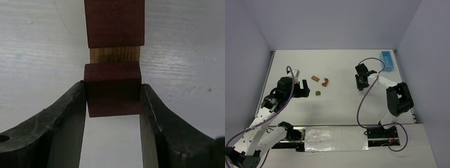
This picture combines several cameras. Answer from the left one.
Prompt: Distance from the end of the fingers to the dark brown block located at (113, 90), please. Measure in meters.
Response: about 0.005 meters

